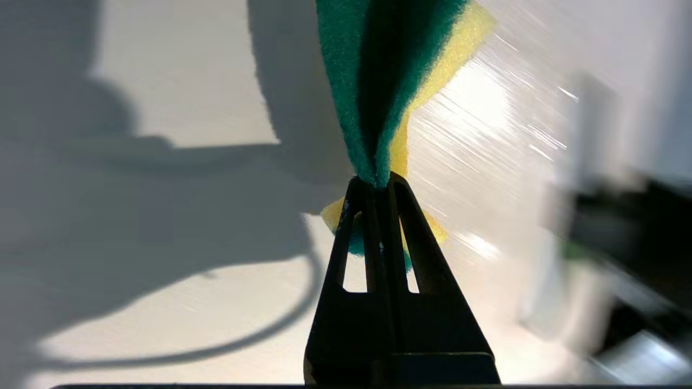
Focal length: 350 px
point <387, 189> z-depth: 119 millimeters.
